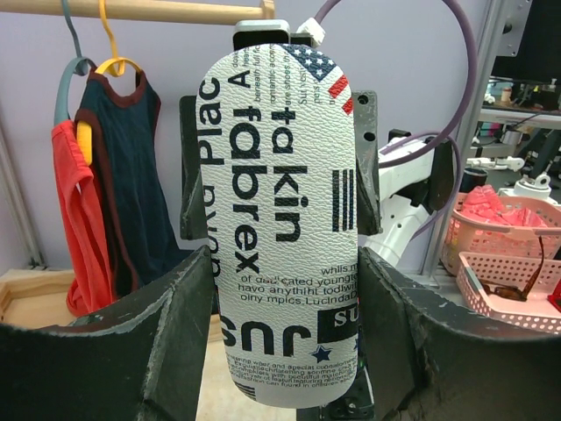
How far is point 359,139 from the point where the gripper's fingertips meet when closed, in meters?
0.11

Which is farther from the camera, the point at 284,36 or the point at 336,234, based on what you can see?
the point at 284,36

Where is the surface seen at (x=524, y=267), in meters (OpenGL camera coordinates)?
(0.558, -0.130, -0.789)

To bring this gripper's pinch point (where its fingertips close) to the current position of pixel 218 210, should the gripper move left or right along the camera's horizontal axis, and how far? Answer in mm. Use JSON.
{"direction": "left", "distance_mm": 26}

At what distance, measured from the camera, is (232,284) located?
0.14m

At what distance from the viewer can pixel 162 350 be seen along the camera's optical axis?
0.08m

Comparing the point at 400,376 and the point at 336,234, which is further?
the point at 336,234

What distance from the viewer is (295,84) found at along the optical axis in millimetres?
115

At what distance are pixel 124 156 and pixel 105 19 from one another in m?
0.20

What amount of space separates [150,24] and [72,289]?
21.43 inches

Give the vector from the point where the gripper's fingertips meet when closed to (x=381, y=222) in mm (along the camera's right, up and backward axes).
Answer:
(152, 1, -391)

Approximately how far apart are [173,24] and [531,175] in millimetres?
1307

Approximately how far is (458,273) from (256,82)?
845 mm

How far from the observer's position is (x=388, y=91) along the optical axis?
730mm

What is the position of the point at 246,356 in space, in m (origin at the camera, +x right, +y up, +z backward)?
(-0.017, -0.063, -0.148)

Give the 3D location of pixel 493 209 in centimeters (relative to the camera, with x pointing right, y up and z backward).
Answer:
(55.8, 0.5, -91.0)

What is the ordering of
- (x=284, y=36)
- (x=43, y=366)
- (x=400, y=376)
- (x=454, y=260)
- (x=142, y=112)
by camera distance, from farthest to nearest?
(x=454, y=260) → (x=142, y=112) → (x=284, y=36) → (x=400, y=376) → (x=43, y=366)

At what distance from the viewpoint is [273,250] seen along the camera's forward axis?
0.13 meters

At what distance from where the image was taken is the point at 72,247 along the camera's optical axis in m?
0.46

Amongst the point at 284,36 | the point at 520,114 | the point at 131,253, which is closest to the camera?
the point at 284,36

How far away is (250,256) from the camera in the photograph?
13.1 centimetres

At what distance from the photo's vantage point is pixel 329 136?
0.12m

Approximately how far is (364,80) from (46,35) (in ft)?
2.12

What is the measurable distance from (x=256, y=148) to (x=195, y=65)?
66.3 centimetres

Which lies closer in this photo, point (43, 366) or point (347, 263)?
point (43, 366)

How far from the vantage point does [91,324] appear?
0.07 meters

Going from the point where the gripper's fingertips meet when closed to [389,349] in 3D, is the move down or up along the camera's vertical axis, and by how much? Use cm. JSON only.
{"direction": "down", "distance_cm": 2.1}
